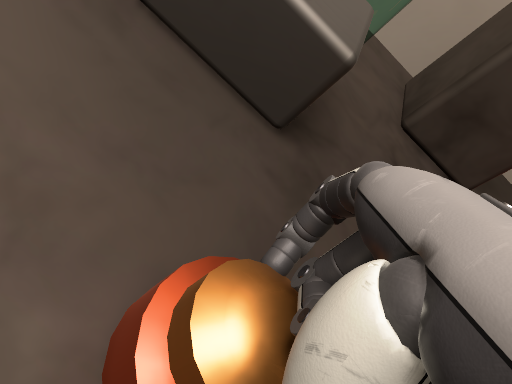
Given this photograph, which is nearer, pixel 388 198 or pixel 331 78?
pixel 388 198

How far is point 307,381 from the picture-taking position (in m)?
0.080

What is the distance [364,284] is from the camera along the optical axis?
77mm

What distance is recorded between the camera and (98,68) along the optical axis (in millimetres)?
237

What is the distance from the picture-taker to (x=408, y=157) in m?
0.455

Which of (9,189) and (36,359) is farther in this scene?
(9,189)

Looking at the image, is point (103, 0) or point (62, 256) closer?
point (62, 256)

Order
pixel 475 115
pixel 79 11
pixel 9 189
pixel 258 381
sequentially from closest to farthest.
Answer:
pixel 258 381 → pixel 9 189 → pixel 79 11 → pixel 475 115

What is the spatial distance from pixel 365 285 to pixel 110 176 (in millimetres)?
159

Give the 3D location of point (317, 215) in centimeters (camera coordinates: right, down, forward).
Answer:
(2.2, 0.9, 15.6)

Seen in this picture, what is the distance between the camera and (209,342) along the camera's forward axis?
0.409ft

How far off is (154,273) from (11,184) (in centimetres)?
7.0

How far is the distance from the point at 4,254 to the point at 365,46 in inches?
19.57

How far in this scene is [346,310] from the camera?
0.076 m

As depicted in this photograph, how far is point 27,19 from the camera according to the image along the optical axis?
8.75 inches

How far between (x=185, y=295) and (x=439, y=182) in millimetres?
88

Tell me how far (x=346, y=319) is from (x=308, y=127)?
28.7 centimetres

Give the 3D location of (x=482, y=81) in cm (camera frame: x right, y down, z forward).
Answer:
(22.1, -10.8, 42.0)

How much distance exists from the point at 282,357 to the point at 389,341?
0.065 meters

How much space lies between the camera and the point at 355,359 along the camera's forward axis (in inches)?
2.89

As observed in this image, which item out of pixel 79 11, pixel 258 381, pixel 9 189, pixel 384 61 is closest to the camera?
pixel 258 381

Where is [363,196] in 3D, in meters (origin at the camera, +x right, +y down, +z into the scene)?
(0.026, 0.001, 0.103)

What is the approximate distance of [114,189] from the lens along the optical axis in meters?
0.204
